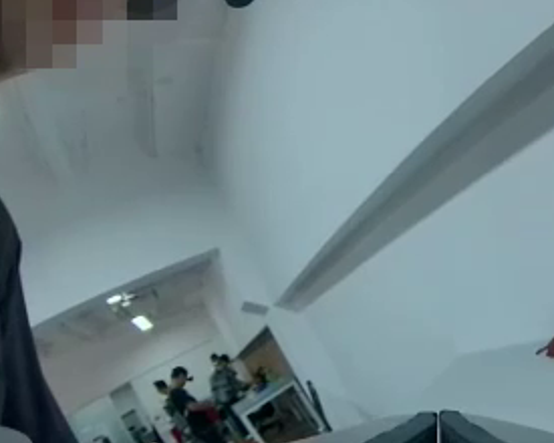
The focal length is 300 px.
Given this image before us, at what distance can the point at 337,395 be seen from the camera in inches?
77.34

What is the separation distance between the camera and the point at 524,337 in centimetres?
63.3

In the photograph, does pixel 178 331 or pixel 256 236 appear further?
pixel 178 331

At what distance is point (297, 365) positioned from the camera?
206.0 centimetres

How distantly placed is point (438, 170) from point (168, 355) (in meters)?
5.00

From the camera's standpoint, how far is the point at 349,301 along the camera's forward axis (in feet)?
4.85

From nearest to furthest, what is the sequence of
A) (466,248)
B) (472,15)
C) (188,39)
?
(472,15) < (466,248) < (188,39)

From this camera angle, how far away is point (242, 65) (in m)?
1.52

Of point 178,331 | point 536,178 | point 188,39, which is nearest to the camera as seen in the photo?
point 536,178

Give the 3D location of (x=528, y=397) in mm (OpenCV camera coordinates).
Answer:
(507, 390, 429)

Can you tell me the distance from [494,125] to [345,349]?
60.53 inches

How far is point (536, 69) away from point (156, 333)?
17.810 ft

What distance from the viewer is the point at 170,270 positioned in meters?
2.30

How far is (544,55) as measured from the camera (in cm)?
41.3

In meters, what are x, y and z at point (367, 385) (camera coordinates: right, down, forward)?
(0.482, 1.007, 1.666)

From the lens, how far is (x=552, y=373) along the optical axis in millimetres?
430

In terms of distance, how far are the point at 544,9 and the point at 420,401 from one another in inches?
42.91

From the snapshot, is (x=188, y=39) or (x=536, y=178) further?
(x=188, y=39)

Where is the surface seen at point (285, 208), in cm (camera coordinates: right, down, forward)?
(3.5, -6.0, 147.8)

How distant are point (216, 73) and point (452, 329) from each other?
1877 mm

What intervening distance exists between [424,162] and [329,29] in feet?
1.63

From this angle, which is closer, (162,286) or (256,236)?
(256,236)

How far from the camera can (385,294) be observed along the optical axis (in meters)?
1.19
